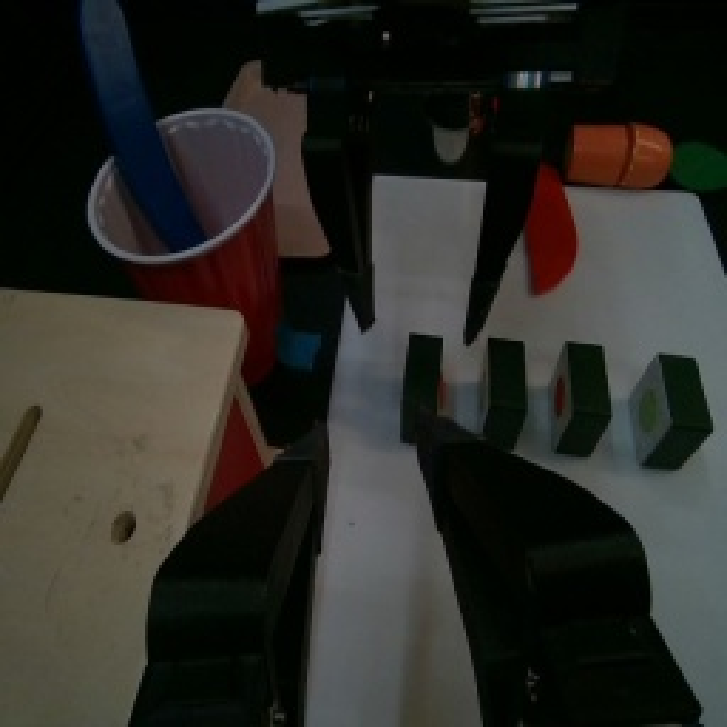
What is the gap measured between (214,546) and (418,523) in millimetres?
173

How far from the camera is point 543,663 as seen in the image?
7.0 cm

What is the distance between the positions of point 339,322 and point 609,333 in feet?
0.585

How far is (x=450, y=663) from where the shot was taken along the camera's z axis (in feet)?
0.680

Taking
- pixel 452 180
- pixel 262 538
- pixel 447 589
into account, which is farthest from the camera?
pixel 452 180

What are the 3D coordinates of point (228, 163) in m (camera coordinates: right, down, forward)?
(-0.081, -0.093, 0.261)

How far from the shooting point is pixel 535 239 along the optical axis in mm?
320

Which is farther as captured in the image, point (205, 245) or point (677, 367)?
point (677, 367)

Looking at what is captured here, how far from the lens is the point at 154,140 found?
236mm

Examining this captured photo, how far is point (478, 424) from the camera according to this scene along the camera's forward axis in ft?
0.842

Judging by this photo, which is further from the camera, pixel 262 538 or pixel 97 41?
pixel 97 41

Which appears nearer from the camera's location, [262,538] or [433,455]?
[262,538]

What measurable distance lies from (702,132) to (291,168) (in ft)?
1.160

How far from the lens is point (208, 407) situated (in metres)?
0.161

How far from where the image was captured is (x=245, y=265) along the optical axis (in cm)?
22.2

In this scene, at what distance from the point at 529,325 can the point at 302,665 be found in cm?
23.9

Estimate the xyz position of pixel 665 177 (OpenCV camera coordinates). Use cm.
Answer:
(24.0, -11.6, 34.5)

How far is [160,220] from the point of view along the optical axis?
0.241m

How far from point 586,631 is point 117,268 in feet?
1.210

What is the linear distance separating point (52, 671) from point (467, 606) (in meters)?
0.118

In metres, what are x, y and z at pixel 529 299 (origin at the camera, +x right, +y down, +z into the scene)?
(0.114, -0.037, 0.300)

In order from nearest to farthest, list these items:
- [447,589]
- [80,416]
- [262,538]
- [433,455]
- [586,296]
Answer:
[262,538]
[433,455]
[80,416]
[447,589]
[586,296]

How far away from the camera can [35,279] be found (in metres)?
0.344
